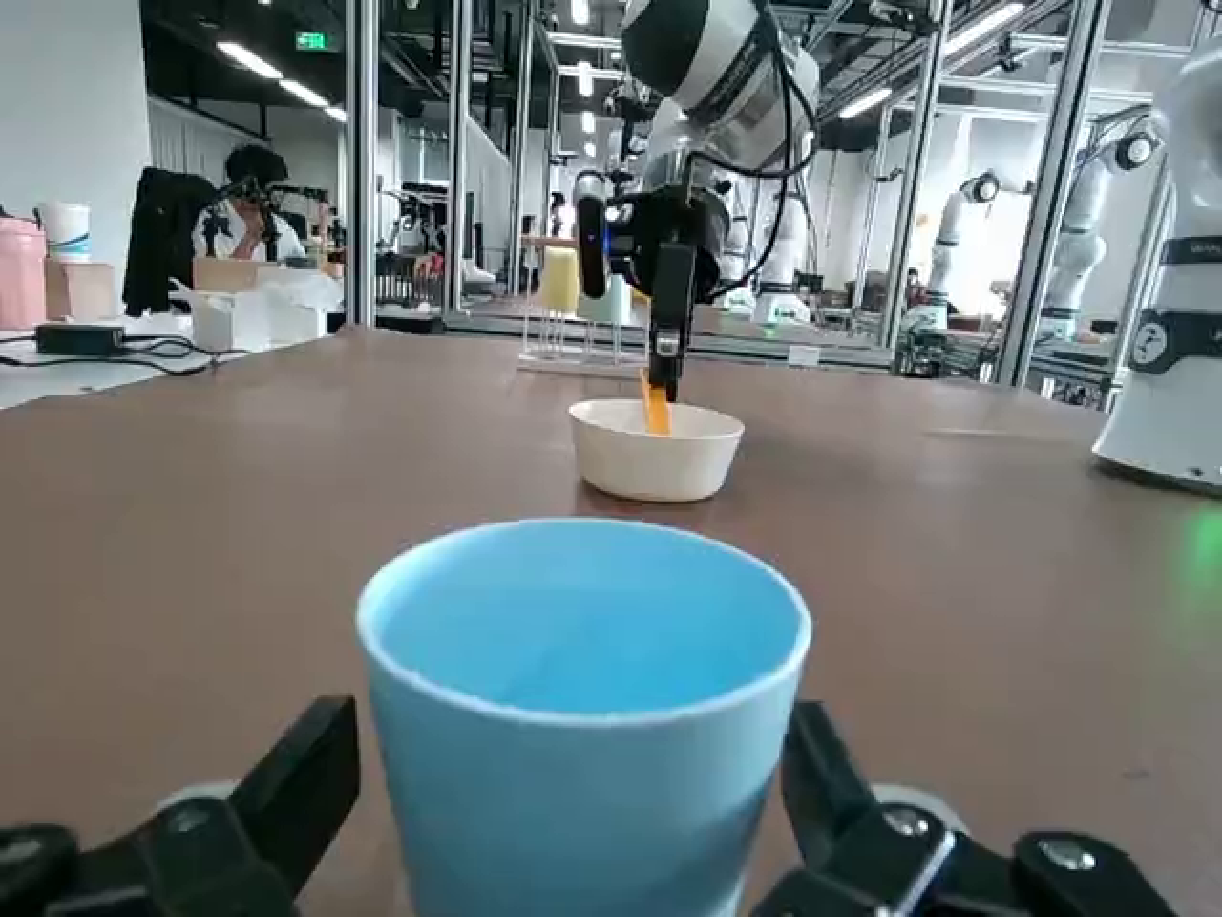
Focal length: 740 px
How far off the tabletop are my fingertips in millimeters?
50
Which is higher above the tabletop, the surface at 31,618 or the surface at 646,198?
surface at 646,198
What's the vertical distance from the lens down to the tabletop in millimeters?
140
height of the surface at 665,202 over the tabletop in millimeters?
196
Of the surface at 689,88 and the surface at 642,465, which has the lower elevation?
surface at 642,465
